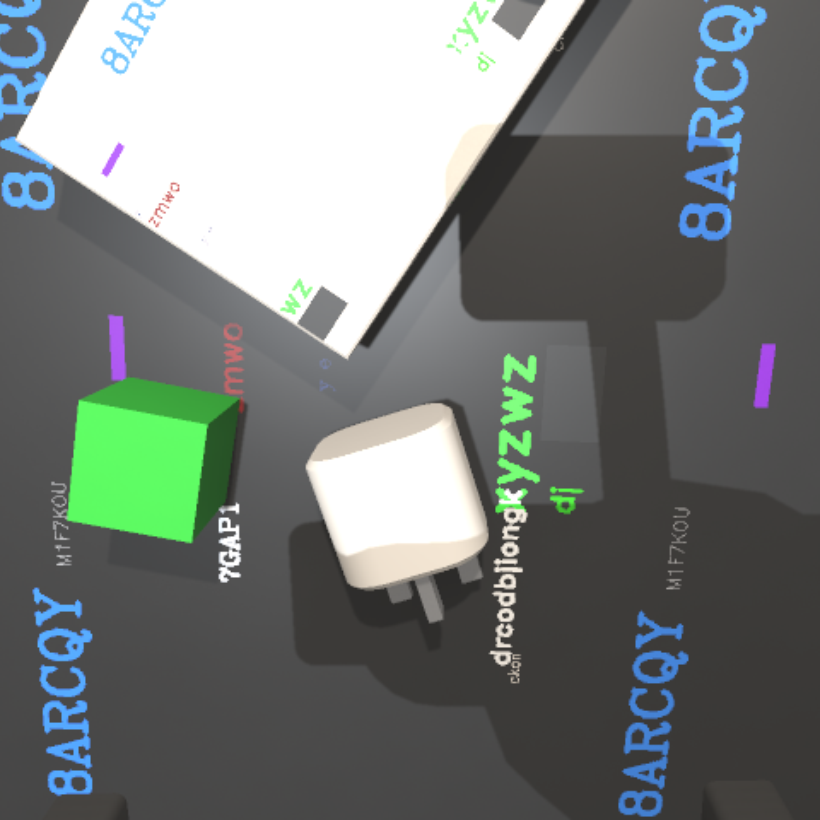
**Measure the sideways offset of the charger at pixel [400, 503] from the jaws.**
left: 7 millimetres

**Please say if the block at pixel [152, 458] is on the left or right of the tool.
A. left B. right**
A. left

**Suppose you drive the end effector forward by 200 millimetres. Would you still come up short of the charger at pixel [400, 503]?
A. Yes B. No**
B. No

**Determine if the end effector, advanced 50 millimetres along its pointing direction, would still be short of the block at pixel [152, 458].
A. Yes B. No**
A. Yes

